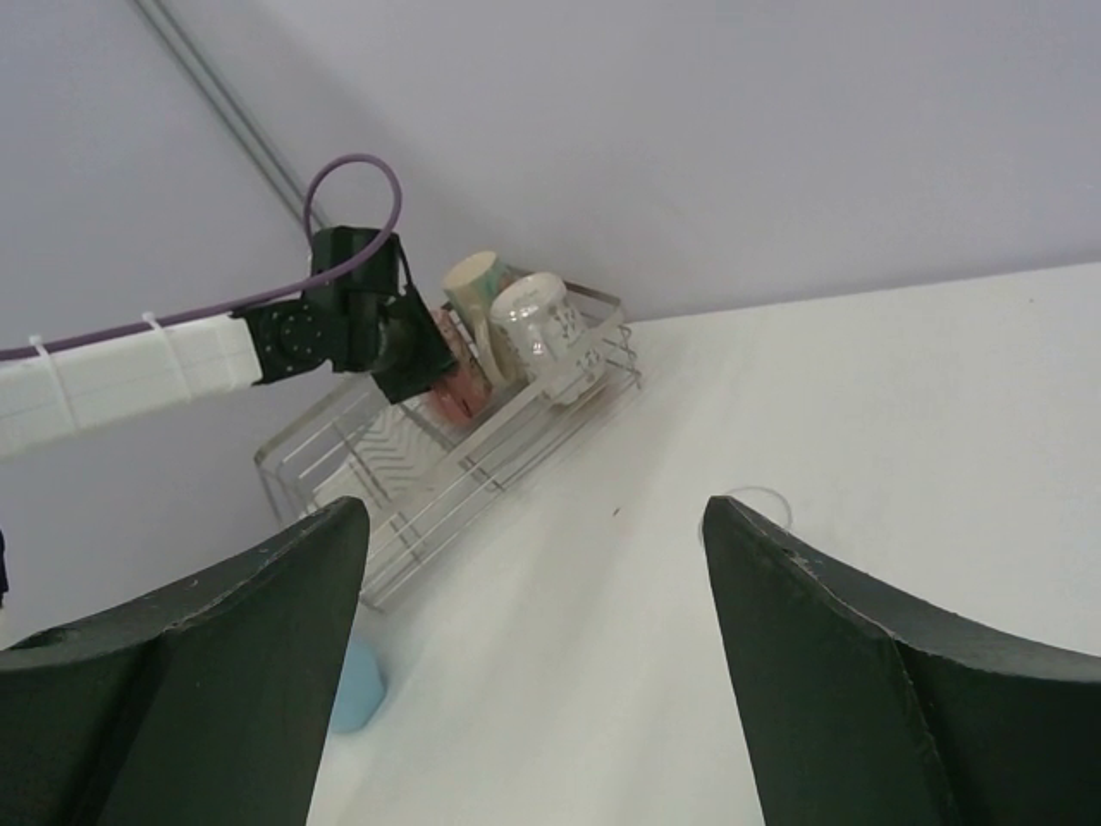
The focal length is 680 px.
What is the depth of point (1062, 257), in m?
0.592
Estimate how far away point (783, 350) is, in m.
0.682
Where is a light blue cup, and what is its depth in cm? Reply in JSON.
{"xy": [362, 689], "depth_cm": 55.7}
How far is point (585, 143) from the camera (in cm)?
71.7
